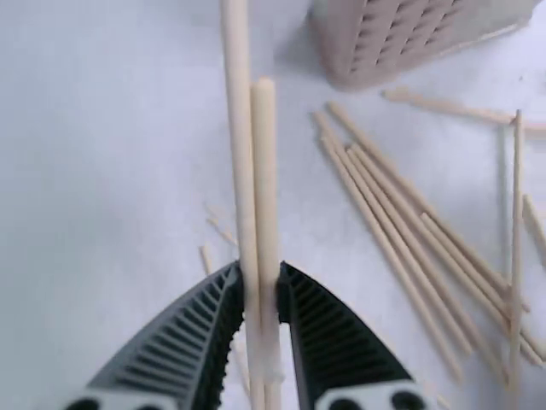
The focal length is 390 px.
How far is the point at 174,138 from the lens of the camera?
26.7cm

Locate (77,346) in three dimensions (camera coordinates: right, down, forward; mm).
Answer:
(-136, 106, 282)

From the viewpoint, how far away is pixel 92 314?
280 millimetres

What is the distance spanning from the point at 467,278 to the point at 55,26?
326 mm

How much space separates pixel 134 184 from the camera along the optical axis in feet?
0.895

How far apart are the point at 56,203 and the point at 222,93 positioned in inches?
5.63

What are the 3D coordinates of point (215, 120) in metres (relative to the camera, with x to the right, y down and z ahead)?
(-0.033, -0.054, 0.263)

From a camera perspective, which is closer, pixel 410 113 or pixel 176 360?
pixel 176 360

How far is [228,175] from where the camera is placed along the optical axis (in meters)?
0.265

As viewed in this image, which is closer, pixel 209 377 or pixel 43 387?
pixel 209 377

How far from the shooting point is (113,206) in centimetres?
27.5

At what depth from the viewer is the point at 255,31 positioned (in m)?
0.254

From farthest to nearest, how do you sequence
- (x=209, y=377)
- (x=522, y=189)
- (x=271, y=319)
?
(x=522, y=189) > (x=271, y=319) > (x=209, y=377)

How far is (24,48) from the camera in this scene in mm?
274

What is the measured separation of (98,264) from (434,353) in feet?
0.788

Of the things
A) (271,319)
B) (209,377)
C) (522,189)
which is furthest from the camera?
(522,189)

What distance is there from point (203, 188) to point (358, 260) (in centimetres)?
11.6

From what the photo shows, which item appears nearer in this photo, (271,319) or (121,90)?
(271,319)

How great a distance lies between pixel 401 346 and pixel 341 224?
0.092 metres

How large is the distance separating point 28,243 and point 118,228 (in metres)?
0.069

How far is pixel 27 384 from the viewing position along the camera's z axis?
0.289m

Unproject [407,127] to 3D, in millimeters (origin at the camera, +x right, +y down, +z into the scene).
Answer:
(92, -47, 251)

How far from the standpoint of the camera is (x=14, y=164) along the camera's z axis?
0.281 m
